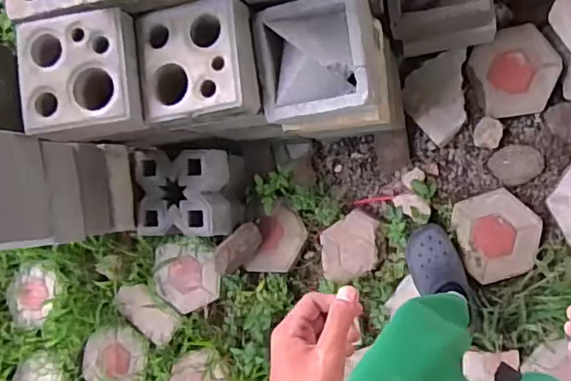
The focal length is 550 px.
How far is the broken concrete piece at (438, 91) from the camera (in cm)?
131.3
